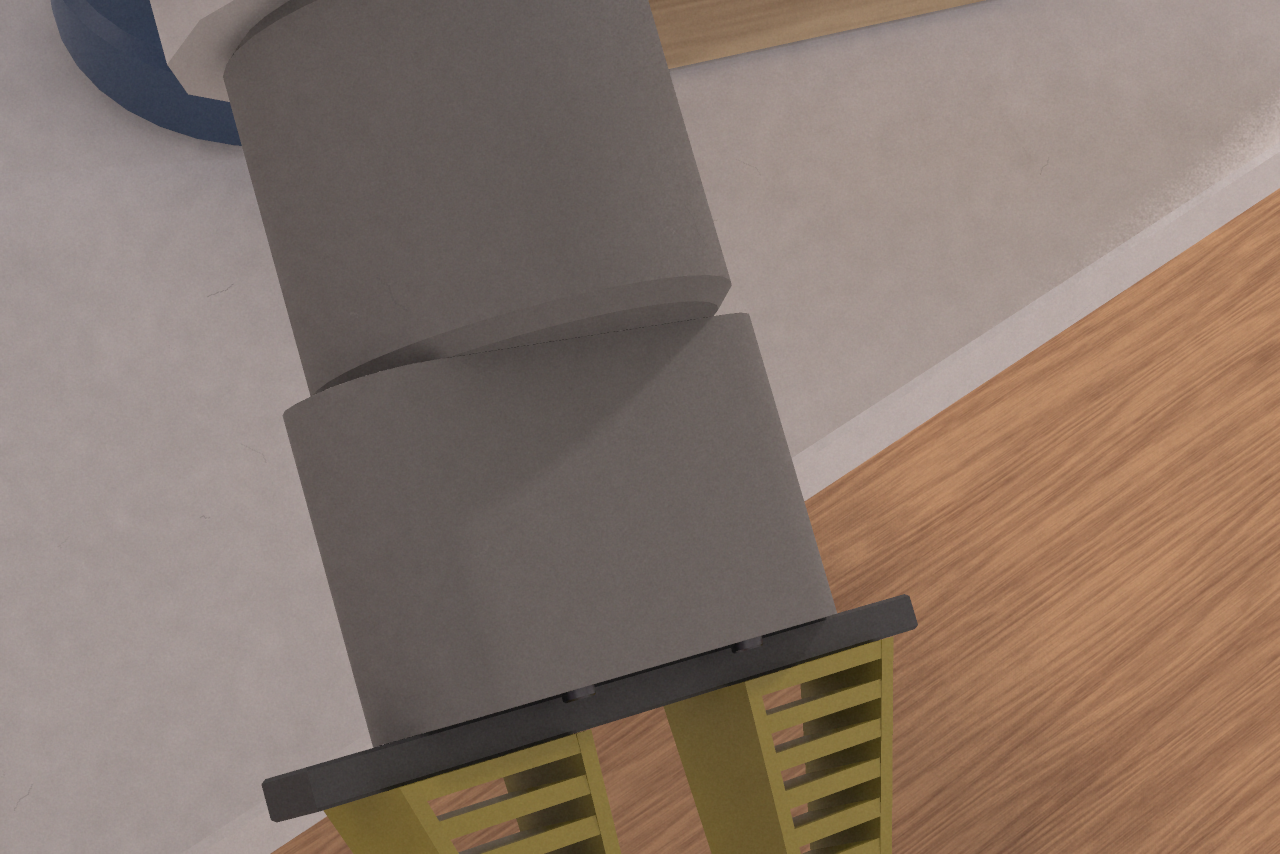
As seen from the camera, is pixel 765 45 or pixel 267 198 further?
pixel 765 45

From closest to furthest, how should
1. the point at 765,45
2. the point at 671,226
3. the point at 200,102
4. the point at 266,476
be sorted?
the point at 671,226 < the point at 266,476 < the point at 200,102 < the point at 765,45

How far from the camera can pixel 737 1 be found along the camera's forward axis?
0.724 metres

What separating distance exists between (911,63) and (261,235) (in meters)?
0.215

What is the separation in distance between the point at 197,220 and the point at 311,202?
0.372m

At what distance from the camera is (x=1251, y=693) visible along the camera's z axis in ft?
4.763

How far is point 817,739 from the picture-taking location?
1.188 ft

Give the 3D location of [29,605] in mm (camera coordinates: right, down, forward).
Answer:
(-161, 47, 622)

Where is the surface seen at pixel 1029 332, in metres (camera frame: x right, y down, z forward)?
(0.118, -0.029, 0.713)

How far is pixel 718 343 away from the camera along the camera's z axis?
363 millimetres

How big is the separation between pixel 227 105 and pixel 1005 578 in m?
0.887

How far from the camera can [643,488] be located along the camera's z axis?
345 mm

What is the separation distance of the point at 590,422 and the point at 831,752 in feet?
0.218

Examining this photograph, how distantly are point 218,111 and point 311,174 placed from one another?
374mm

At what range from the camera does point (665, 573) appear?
0.344 m

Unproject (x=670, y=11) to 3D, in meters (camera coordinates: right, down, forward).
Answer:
(0.009, -0.127, 0.717)

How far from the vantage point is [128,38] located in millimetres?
689

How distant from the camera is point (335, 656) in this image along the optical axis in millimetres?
620

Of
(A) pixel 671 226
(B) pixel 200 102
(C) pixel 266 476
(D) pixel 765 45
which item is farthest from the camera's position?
(D) pixel 765 45

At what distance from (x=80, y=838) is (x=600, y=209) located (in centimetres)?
31.9

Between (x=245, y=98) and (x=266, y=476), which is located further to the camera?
(x=266, y=476)

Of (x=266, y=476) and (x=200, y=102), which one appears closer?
(x=266, y=476)

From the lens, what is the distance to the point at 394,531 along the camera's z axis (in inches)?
12.66
